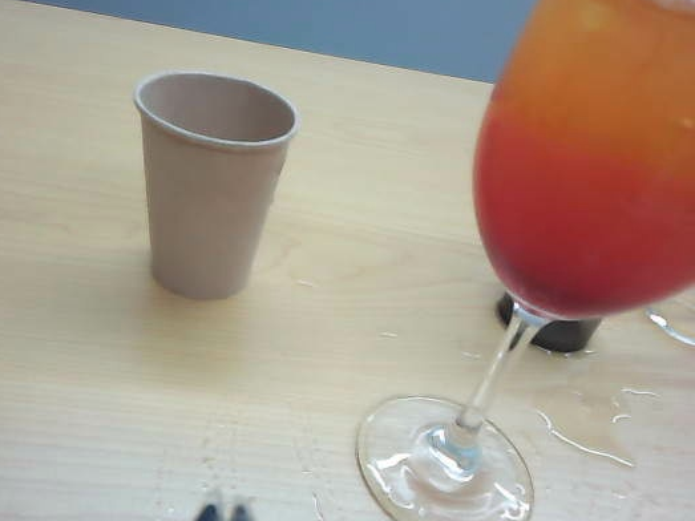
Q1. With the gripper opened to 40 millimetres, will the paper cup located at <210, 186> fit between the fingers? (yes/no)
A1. No.

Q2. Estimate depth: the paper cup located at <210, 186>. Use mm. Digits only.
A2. 259

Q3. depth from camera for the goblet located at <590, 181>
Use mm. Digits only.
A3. 141

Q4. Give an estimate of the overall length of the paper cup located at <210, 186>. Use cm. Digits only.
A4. 11.1

